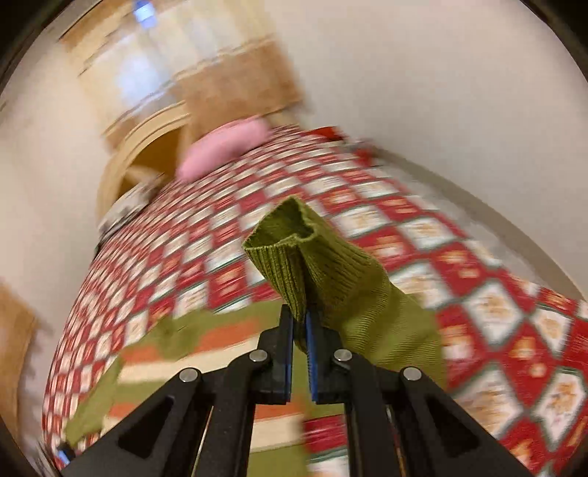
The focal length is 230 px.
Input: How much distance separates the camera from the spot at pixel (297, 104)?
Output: 143.1 cm or so.
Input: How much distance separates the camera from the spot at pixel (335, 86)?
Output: 140.7 cm or so.
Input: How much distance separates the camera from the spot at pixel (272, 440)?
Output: 19.4 cm or so.
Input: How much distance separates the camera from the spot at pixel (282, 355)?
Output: 8.2 cm or so.
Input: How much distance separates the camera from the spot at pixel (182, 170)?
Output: 107.2 cm or so.
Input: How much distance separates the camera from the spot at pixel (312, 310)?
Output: 11.1 cm or so.
